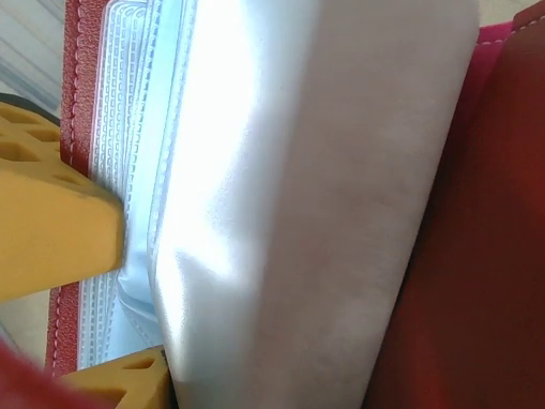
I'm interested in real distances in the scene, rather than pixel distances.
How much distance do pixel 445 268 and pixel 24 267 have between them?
0.267ft

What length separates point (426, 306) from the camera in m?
0.066

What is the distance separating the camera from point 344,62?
6.2cm

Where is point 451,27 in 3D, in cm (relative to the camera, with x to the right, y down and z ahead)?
(2.7, -2.6, 6.2)

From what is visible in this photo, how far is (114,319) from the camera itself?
10.3 cm

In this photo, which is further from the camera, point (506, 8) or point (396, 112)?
point (506, 8)

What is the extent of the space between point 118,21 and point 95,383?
0.231ft

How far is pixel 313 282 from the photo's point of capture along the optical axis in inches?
2.69

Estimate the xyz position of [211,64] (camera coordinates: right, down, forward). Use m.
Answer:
(-0.009, -0.022, 0.066)

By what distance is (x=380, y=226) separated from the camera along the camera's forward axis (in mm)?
68

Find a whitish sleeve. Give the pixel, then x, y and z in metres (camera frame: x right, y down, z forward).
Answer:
(304, 225), at (0.005, 0.003, 0.066)

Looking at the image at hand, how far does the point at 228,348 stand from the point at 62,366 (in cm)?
6.3

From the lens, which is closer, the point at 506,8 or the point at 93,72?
the point at 93,72

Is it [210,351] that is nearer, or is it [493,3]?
[210,351]

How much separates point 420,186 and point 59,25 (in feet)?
2.224

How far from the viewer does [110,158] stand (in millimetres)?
95

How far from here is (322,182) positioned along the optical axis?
6.5cm

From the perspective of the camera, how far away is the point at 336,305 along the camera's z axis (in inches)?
2.75
